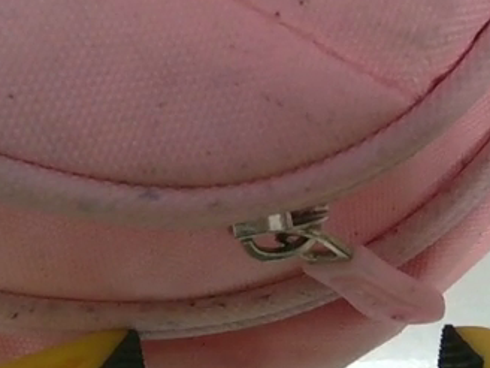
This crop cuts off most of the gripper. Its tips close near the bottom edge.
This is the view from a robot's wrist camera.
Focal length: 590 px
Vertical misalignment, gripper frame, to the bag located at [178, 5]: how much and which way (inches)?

The bag located at [178, 5] is 2.2 inches up.

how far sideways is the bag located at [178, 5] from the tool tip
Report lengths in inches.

About 0.6 inches to the left.

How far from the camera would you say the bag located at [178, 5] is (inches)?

2.9 inches or so.

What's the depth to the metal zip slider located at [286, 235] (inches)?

I'd say 3.4 inches.

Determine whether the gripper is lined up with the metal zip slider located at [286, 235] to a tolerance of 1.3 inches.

Yes.

